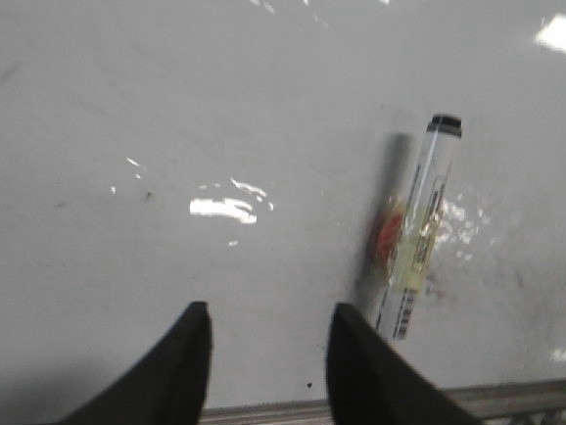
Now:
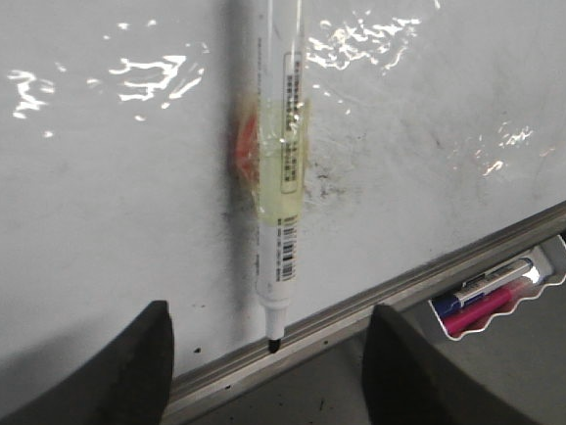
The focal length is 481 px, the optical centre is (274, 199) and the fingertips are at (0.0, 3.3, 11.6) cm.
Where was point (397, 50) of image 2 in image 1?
[499, 202]
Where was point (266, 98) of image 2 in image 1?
[415, 203]
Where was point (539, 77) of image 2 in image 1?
out of view
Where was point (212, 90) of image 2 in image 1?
[372, 193]
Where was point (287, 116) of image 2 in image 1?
[428, 217]
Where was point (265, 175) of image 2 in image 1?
[402, 254]
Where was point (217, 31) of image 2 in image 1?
[385, 157]
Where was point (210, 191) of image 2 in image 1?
[351, 259]
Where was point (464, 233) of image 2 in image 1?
[533, 369]
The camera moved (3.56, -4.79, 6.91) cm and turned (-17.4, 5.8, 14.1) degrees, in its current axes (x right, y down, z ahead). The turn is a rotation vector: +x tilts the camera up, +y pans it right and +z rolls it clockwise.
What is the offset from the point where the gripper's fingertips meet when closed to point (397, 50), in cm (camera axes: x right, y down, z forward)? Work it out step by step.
Match in image 1: (499, 202)
Lens distortion: small
Corrected for the turn = (499, 202) rotated by (17.4, -5.8, -14.1) degrees = (430, 4)
Shift in y = 4 - 50 = -46 px
Pixels from centre = 4 - 199 = -195 px
Depth = (focal length * move down - pixels from centre * move ahead) / shift = (481 * (-4.79) - (-195) * 6.91) / (-46) = (-2303.99 - (-1347.45)) / (-46) = -956.54 / (-46) = 20.8 cm
Right of the camera = (x - centre x) * depth / focal length = (397 - 274) * 20.8 / 481 = 5.3 cm
Down from the camera = (y - centre y) * depth / focal length = (50 - 199) * 20.8 / 481 = -6.4 cm
Offset = (right, down, depth) - fingertips = (5.3, -6.4, 20.8) - (0.0, 3.3, 11.6) = (5.3, -9.7, 9.2) cm
If I closed now, would that point be between the fingertips? no
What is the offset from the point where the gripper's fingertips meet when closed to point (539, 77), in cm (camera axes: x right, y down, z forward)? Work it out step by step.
Match in image 1: out of view, so can't triangulate
Depth ~ 26.2 cm
Right of the camera ~ 14.2 cm
Down from the camera ~ -6.5 cm
Offset = (right, down, depth) - fingertips = (14.2, -6.5, 26.2) - (0.0, 3.3, 11.6) = (14.2, -9.8, 14.6) cm
If I closed now, would that point be between the fingertips? no
